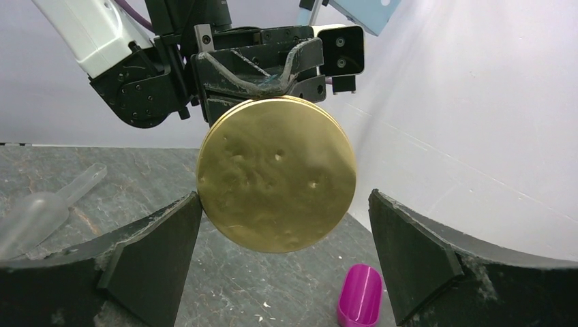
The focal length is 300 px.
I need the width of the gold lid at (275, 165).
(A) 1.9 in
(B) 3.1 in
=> B
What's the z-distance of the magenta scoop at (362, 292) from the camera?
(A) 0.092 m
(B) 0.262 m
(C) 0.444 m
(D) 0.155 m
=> C
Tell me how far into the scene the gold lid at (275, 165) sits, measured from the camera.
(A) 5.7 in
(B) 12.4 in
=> A
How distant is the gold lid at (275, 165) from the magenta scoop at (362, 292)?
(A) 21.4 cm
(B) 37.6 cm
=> B
